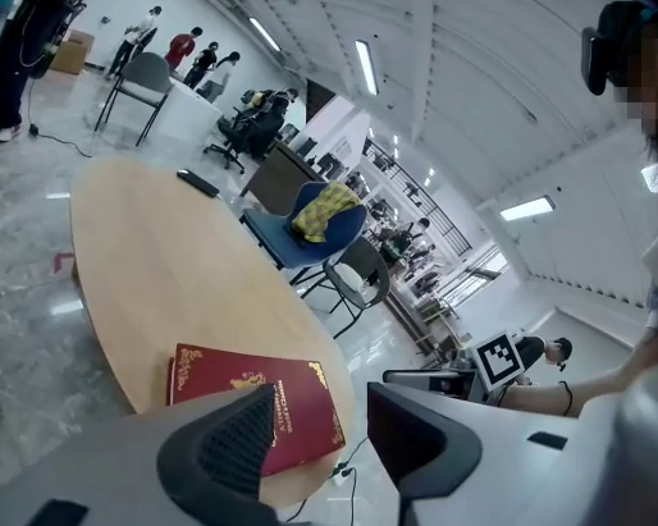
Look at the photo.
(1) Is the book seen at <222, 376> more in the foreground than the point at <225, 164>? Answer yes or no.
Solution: Yes.
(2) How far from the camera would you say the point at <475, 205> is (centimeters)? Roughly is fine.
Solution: Approximately 335 centimeters.
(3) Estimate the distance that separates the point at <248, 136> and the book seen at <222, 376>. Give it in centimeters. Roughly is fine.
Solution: Approximately 298 centimeters.
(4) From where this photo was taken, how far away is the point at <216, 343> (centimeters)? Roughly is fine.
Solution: Approximately 29 centimeters.
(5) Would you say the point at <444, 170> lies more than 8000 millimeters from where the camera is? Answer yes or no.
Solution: No.
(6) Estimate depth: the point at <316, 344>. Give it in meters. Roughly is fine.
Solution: Approximately 0.49 meters.
